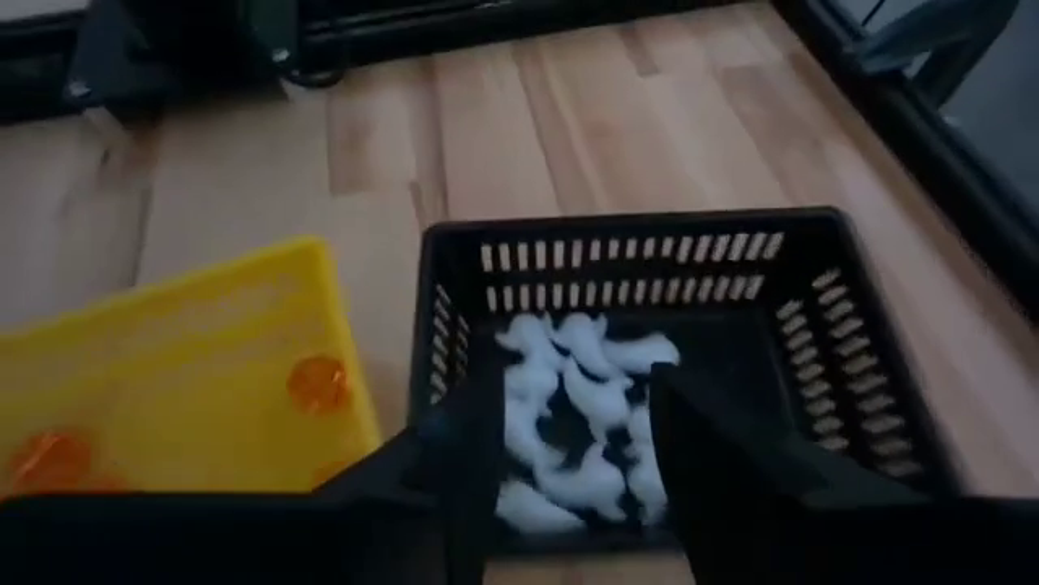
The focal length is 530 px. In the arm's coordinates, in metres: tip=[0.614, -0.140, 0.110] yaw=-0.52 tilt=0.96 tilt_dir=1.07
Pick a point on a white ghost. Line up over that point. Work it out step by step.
White ghost: pixel (586, 488)
Spot straight below the gripper: (560, 494)
Error right in the image ≈ 0.009 m
Error up in the image ≈ 0.002 m
Image right, in the arm's axes = (cos(yaw), sin(yaw)) = (cos(-0.52), sin(-0.52)) = (0.868, -0.497)
Image up, in the arm's axes = (-sin(yaw), cos(yaw)) = (0.497, 0.868)
Move = error right × image right + error up × image up = 0.009 × (0.868, -0.497) + 0.002 × (0.497, 0.868) = (0.009, -0.003) m
Goal = tip + move = (0.614, -0.140) + (0.009, -0.003) = (0.623, -0.143) m
Length of the move = √(0.009² + (-0.003)²) = 0.009 m
Lined up before the move (within 0.02 m)? 0.009 < 0.02, so yes
